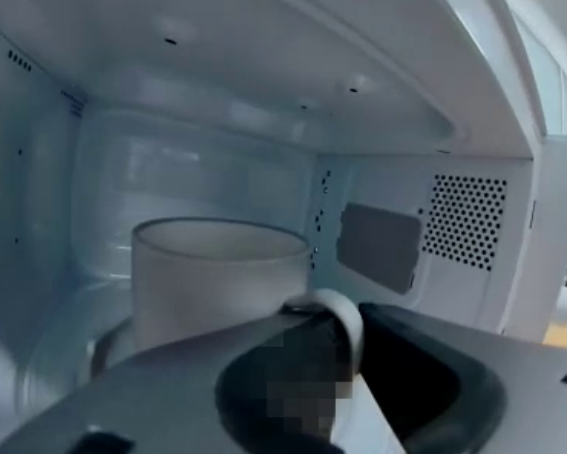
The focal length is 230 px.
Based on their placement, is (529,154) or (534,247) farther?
(534,247)

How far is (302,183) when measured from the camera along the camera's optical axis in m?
0.32

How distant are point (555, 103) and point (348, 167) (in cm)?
217.1

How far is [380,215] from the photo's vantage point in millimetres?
210

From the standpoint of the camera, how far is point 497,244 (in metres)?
0.11

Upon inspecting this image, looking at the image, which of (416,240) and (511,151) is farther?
(416,240)

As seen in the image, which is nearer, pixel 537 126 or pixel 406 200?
pixel 537 126

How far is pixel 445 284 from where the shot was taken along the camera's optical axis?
0.482 feet

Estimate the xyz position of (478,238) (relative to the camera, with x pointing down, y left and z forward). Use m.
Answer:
(0.012, -0.133, 0.125)

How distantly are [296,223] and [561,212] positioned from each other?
0.972ft

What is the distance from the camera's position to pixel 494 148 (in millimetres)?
95

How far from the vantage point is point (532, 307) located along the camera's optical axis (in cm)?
11.0

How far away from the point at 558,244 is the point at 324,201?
0.25m

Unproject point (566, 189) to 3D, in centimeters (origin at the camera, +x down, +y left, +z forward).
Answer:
(-1.9, -19.7, 8.6)

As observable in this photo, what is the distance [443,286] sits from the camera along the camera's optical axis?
0.15 metres

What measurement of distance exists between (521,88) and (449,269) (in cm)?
13.2

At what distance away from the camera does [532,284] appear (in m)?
0.11
